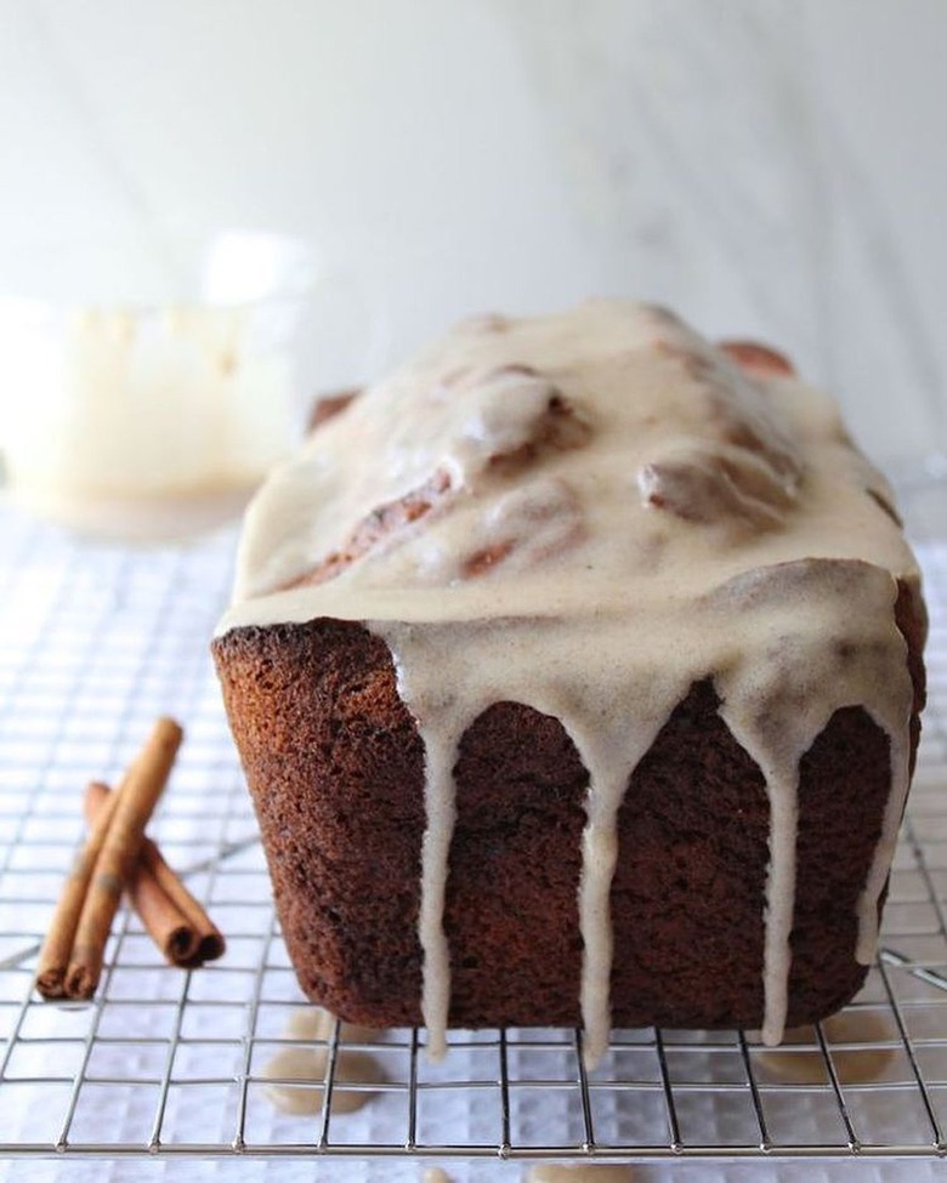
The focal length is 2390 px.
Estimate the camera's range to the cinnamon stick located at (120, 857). ~443 mm
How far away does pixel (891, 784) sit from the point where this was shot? ~379 mm
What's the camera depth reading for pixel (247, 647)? ~386 mm
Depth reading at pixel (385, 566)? ~394 mm
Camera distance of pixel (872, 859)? ~387 mm
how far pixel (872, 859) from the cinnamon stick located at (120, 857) ~142 mm
